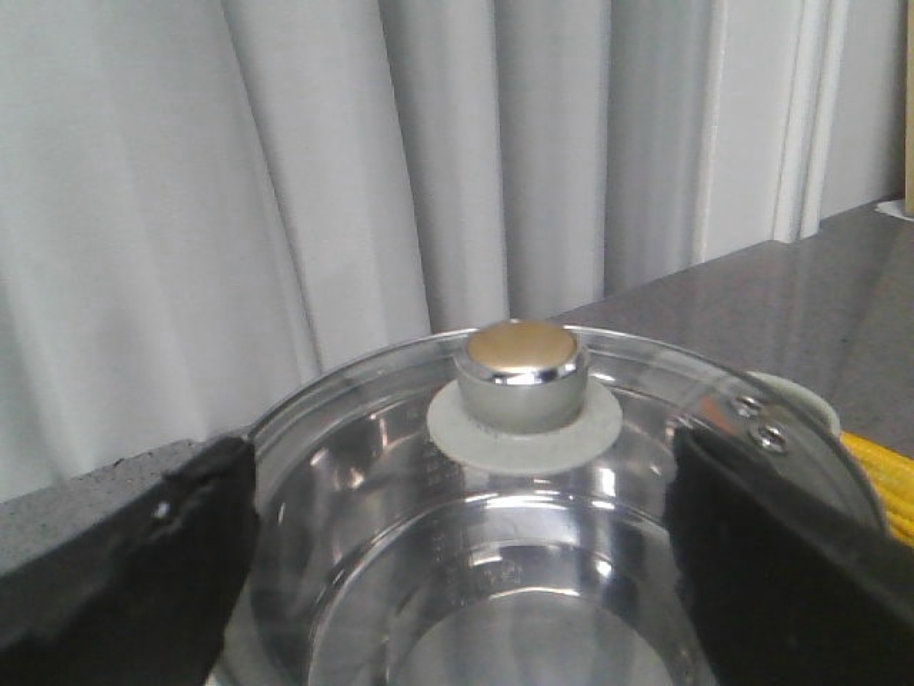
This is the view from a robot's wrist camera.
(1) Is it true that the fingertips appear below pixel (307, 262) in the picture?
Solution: yes
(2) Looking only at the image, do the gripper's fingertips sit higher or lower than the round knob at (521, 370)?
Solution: lower
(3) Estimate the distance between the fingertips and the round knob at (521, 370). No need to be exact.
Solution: 107 mm
